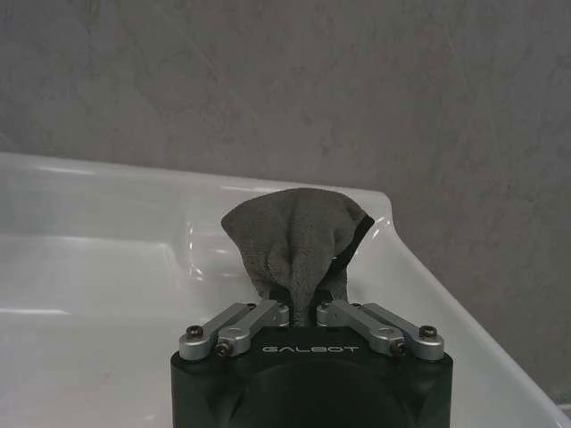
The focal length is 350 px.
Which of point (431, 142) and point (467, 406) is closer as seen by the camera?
point (467, 406)

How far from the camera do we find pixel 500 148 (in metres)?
0.412

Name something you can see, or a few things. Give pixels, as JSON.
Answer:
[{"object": "small dark grey towel", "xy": [296, 239]}]

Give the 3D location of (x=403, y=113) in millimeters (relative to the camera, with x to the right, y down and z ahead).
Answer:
(130, -109, 363)

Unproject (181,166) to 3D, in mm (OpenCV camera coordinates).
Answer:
(-95, -49, 336)

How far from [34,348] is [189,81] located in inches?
9.46

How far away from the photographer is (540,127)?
0.408 metres

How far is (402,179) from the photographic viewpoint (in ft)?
1.321

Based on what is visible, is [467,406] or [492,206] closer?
[467,406]

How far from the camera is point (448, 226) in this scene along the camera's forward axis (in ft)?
1.484

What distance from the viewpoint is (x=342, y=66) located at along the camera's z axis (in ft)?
1.069

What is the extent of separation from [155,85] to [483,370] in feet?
1.084

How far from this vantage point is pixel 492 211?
0.456 m

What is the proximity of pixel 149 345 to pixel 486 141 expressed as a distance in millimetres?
414

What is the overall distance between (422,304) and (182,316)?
7.69 inches

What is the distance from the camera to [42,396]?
25.2cm

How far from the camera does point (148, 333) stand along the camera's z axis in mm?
264
